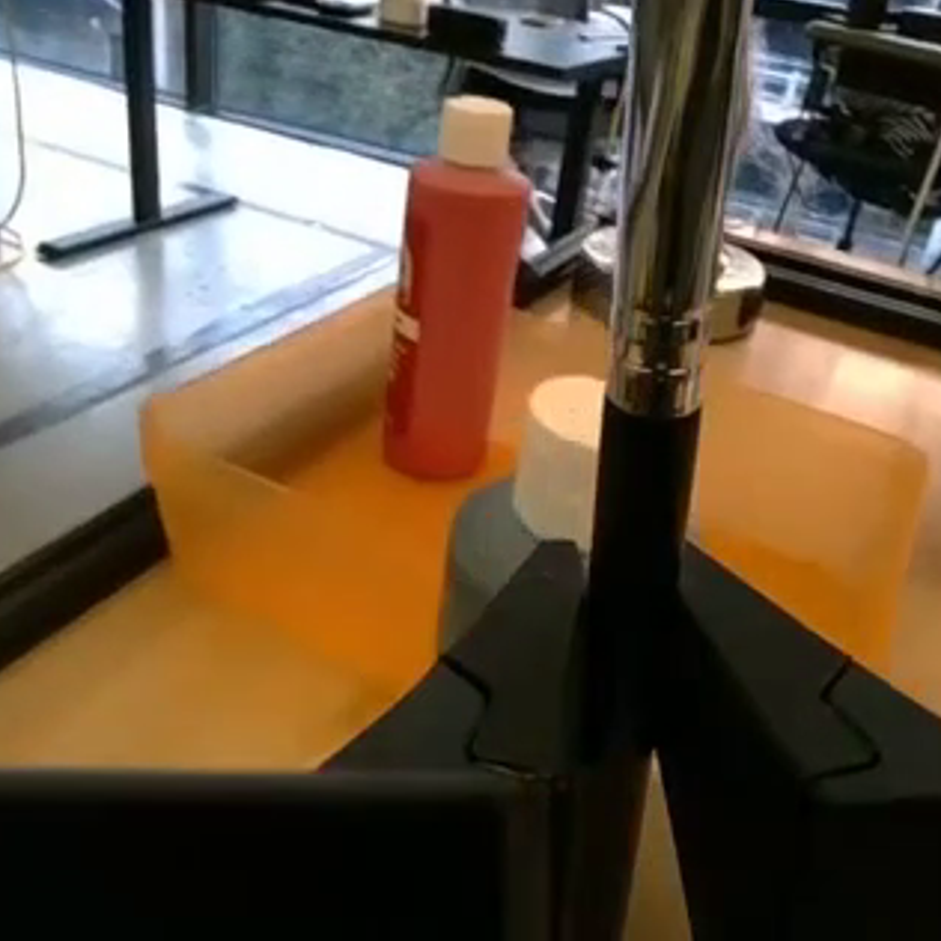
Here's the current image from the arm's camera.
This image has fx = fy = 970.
<question>gripper aperture needed for the red-bodied squeeze bottle located at (454,317)?
A. 5 centimeters
B. 7 centimeters
C. 9 centimeters</question>
<answer>A</answer>
<question>the depth at the translucent orange tray located at (227,477)?
A. 69 centimeters
B. 151 centimeters
C. 31 centimeters
D. 14 centimeters</question>
<answer>C</answer>
<question>What's your best estimate of how long the red-bodied squeeze bottle located at (454,317) is?
A. 17 centimeters
B. 10 centimeters
C. 47 centimeters
D. 28 centimeters</question>
<answer>A</answer>
<question>If I'm looking through this camera, how far away is the grey bottle located at (567,451)?
A. 16 centimeters
B. 4 centimeters
C. 8 centimeters</question>
<answer>A</answer>
<question>Q: distance between the translucent orange tray located at (227,477) and the grey bottle located at (567,451)?
A. 18 centimeters
B. 5 centimeters
C. 10 centimeters</question>
<answer>A</answer>
